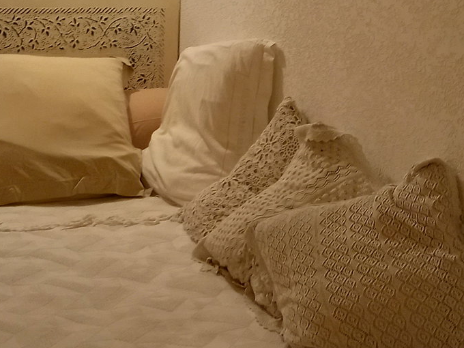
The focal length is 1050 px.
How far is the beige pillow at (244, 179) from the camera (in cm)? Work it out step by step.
Opposite edges: (304, 115), (190, 238)
Actual size ≈ 38.6 cm
Size in pixels = √((304 - 190)² + (238 - 115)²) = 168 px
Distance from the camera = focal length × actual size / size in pixels = 1050 × 38.6 / 168 = 241.2 cm
